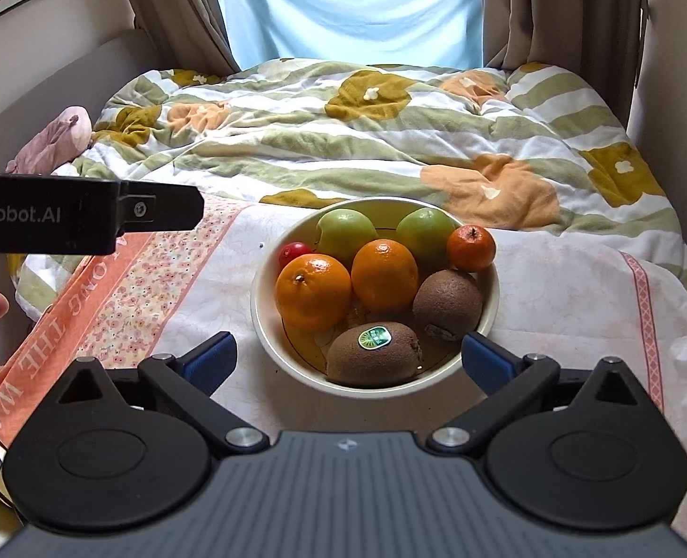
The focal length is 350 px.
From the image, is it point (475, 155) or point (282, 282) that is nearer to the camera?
point (282, 282)

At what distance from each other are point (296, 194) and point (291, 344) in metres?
0.500

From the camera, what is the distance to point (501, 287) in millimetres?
295

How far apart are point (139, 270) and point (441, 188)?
0.527 m

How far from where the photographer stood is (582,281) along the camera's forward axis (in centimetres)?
28.1

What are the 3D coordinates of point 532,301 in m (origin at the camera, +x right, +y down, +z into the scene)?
(0.166, 0.022, 0.279)

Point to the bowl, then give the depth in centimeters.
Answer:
(265,339), 25.6 centimeters

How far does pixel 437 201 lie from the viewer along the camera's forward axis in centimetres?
62.2

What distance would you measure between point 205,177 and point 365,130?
0.432 meters

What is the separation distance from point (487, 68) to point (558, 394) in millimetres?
1277

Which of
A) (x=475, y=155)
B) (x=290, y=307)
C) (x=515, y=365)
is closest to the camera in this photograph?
(x=515, y=365)

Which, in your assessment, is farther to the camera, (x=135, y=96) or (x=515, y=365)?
(x=135, y=96)

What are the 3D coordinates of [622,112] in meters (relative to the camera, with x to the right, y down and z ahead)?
(1.047, -0.594, 0.887)

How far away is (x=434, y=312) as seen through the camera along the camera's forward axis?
243 mm

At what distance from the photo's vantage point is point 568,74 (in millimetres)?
743

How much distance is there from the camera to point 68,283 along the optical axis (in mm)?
326

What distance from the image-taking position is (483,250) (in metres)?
0.250

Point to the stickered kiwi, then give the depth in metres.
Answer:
(372,355), 0.227 metres

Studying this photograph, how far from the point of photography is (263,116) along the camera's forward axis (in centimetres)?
93.9
